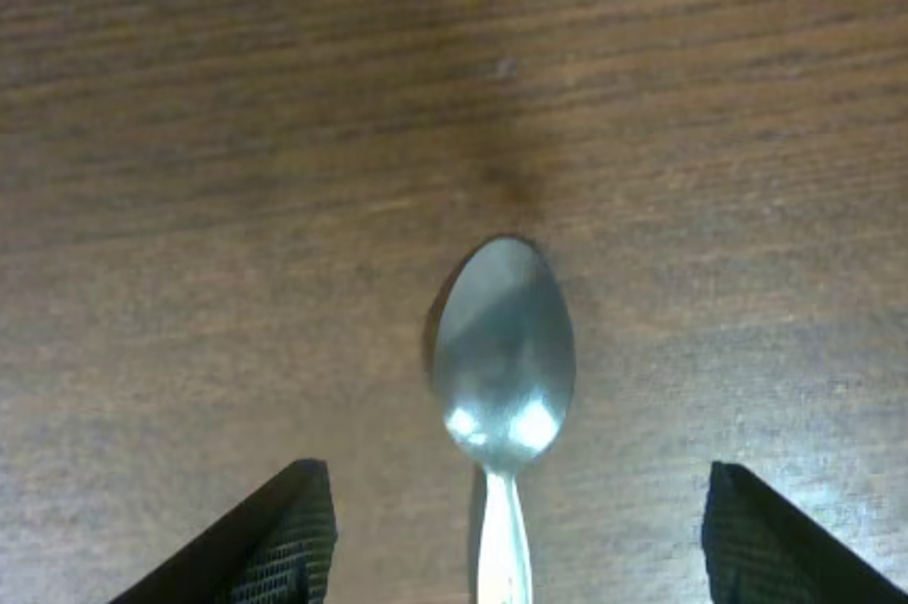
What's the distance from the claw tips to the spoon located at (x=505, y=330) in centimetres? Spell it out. five centimetres
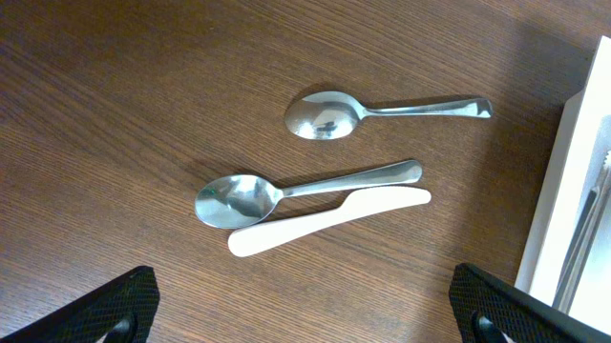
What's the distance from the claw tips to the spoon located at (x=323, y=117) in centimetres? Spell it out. nineteen centimetres
